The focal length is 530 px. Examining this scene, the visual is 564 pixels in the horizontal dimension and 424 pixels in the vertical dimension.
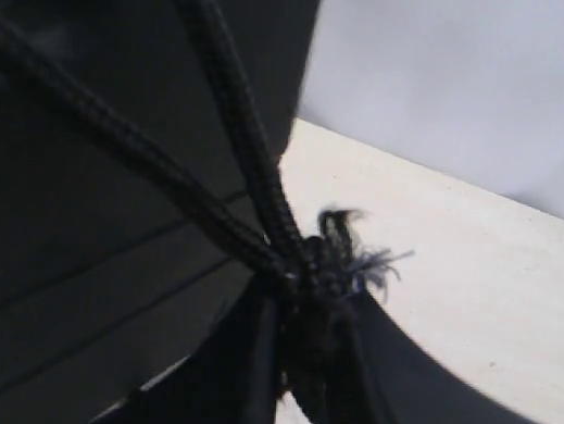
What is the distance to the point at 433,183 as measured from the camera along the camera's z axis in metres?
0.430

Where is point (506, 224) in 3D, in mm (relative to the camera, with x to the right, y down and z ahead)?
(178, 10, 426)

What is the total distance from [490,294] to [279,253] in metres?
0.299

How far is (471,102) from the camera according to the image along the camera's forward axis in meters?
0.390

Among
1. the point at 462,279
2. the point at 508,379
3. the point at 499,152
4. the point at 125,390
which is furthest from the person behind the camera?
the point at 499,152

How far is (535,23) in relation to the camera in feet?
1.109

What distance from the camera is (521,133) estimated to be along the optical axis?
1.311 feet

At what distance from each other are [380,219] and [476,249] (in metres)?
0.077

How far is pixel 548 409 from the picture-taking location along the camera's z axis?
1.070 ft

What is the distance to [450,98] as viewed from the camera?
39.2 cm

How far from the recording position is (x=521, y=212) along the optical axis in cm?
44.2

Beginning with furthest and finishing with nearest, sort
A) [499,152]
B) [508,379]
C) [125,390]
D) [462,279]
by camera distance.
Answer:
[499,152] → [462,279] → [508,379] → [125,390]

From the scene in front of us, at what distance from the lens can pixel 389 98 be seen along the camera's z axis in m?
0.403

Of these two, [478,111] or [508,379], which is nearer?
[508,379]

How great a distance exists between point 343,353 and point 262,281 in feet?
0.079

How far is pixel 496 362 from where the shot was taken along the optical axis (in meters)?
0.335

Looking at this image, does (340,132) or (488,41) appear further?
(340,132)

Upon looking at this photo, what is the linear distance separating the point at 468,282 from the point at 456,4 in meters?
0.185

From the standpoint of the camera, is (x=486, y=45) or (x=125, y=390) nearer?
(x=125, y=390)

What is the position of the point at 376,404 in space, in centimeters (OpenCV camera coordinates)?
(1.2, 2.4, 6.7)

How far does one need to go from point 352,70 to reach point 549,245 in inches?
8.24

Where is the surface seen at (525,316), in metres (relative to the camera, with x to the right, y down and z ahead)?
(0.165, 0.071, 0.368)

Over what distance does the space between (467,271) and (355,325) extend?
31.2cm
